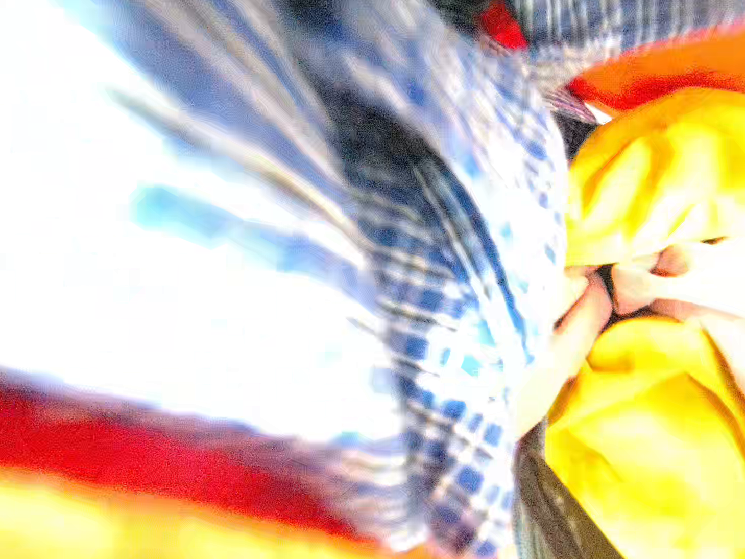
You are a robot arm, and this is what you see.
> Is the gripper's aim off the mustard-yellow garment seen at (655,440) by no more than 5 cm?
no
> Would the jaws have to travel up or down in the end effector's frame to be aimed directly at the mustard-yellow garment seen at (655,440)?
To aim directly at the mustard-yellow garment seen at (655,440), the end effector must shift, in its own frame, down.
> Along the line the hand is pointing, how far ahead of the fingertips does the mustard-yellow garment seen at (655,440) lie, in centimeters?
Along where the gripper points, the separation between its tips and the mustard-yellow garment seen at (655,440) is 3.0 cm.
